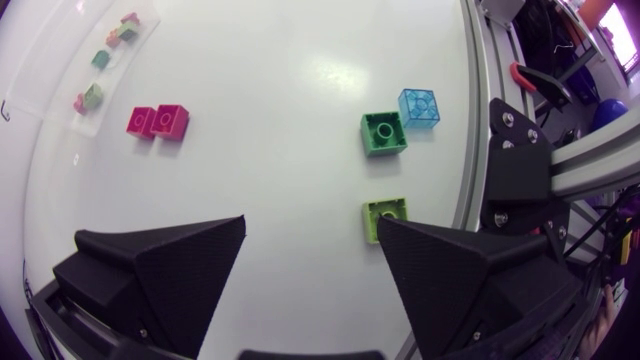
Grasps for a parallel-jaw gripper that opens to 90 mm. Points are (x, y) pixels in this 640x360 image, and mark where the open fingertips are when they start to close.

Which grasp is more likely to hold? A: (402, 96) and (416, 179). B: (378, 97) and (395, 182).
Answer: B

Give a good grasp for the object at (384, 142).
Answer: [[375, 104], [384, 174]]

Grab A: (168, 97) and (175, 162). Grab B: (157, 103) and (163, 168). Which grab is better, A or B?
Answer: A

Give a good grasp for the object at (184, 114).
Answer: [[166, 152], [181, 100]]

